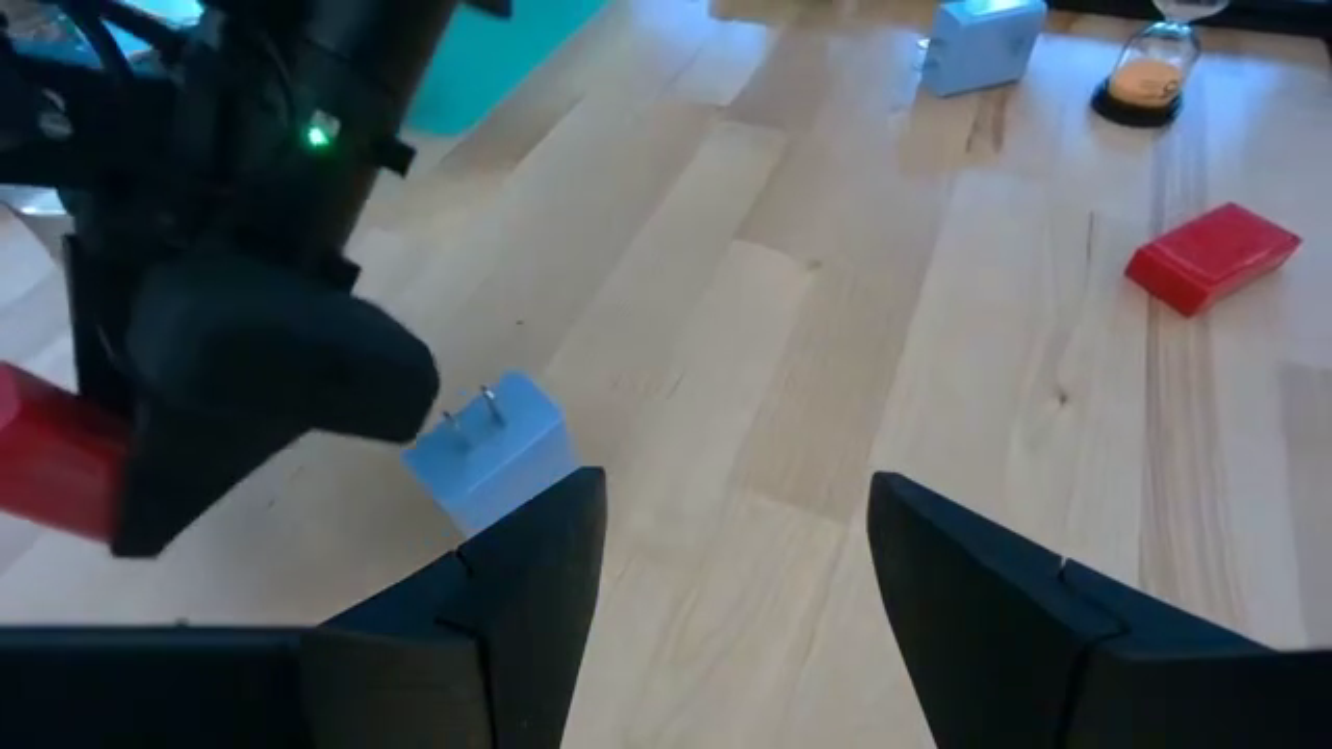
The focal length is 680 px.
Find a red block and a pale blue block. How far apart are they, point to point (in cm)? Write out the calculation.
Red block: pixel (1199, 261), depth ≈ 29.0 cm
Pale blue block: pixel (488, 460), depth ≈ 20.2 cm
Difference in the image plane ≈ 29.5 cm
Depth difference = 29.0 - 20.2 = 8.8 cm
Total distance = sqrt(difference in the image plane^2 + depth difference^2) = sqrt(29.5^2 + 8.8^2) = 30.8 cm
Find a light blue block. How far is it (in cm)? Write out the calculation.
Location: (987, 30)
Edge pixels: (929, 47), (1033, 47)
Apparent span = 1033 - 929 = 104 px
Real span ≈ 6.2 cm
Distance = focal length * real span / apparent span = 680 * 6.2 / 104 = 40.5 cm
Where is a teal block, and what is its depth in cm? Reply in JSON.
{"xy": [492, 50], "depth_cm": 41.5}
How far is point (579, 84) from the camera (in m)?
0.444
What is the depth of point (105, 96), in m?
0.155
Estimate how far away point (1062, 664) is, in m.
0.060
